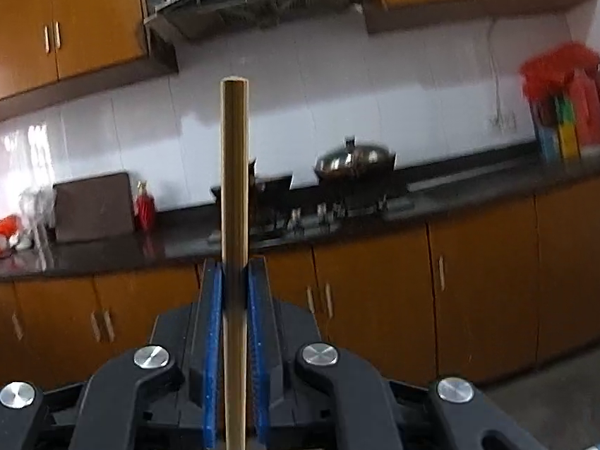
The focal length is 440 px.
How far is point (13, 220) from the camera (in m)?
1.998
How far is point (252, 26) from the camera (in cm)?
180.4
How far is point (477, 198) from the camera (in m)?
1.234
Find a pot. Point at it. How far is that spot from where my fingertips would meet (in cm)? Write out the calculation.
Where the fingertips would meet: at (239, 282), depth ~ 12.9 cm
Pot: at (367, 160), depth ~ 144.3 cm
Forward = object depth - fingertip depth = 144.3 - 12.9 = 131.4 cm
Right of the fingertips ~ 44.9 cm
Down from the fingertips ~ -4.2 cm
Straight-line distance = sqrt(forward**2 + right**2 + down**2) = sqrt(131.4**2 + 44.9**2 + (-4.2)**2) = 138.9 cm
